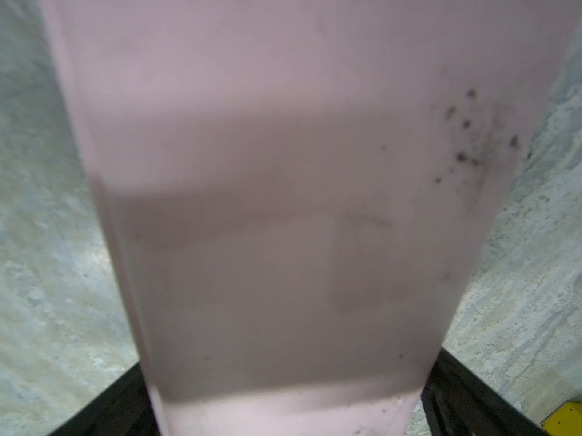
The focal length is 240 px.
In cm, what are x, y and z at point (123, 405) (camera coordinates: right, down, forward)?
(-4.7, 4.9, 6.9)

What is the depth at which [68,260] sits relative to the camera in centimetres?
8.1

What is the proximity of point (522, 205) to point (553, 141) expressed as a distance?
23mm

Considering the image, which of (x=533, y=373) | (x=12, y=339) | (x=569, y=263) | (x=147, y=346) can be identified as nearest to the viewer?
(x=147, y=346)

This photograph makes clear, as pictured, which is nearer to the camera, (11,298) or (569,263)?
(11,298)

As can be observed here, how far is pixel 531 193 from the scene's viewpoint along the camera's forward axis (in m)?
0.095

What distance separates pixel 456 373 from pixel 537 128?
0.082 meters

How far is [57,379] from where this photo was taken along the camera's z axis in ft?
0.330

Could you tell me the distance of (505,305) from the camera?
12.0 centimetres

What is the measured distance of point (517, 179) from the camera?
9.2cm

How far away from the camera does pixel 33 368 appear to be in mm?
96

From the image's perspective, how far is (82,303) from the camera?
0.088 m

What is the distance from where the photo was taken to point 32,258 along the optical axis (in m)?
0.079

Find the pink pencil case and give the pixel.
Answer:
[277, 150]

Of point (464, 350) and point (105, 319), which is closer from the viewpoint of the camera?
point (105, 319)

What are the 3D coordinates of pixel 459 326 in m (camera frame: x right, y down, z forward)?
(0.083, 0.050, 0.122)

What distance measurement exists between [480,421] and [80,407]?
0.155 meters
